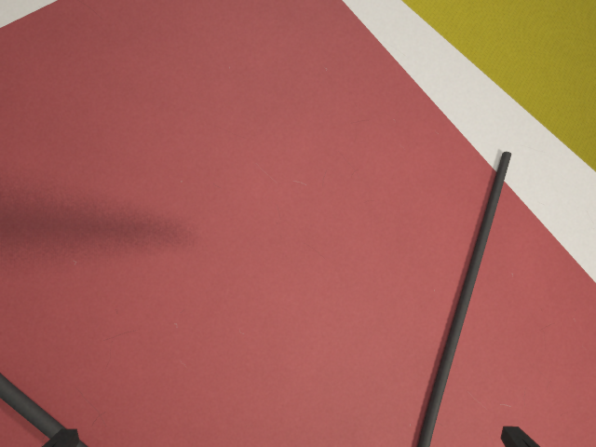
**Question:** Which way is the surface at column 441, row 71 from the fingertips, left or right, and how far? Measure in metres. Positive means left.
**Answer:** -0.112

**Question:** Which way is the surface at column 35, row 436 from the fingertips, left or right, and how far? Measure in metres. Count left as positive.
**Answer:** 0.113

**Question:** Which way is the surface at column 57, row 418 from the fingertips, left or right, and how far? Measure in metres. Count left as positive.
**Answer:** 0.106

**Question:** Along the gripper's forward direction, how far do the fingertips have left to the surface at column 57, row 418? Measure in metres.
**Answer:** 0.058

**Question:** Looking at this photo, what's the depth of the surface at column 441, row 71? Measure in metres.
**Answer:** 0.276

